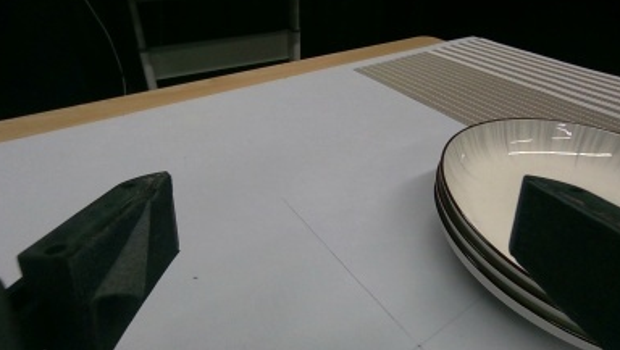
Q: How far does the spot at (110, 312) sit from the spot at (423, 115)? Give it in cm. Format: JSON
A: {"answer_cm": 37}
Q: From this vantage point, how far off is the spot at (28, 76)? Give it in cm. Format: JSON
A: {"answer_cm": 137}
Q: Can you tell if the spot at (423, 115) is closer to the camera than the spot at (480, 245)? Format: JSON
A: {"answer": false}
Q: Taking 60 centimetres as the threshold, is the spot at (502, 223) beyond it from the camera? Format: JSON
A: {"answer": false}
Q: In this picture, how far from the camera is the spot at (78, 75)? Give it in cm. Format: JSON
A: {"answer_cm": 143}
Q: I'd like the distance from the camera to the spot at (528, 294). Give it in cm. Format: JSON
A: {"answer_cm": 16}
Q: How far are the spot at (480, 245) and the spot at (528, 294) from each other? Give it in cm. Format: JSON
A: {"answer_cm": 3}
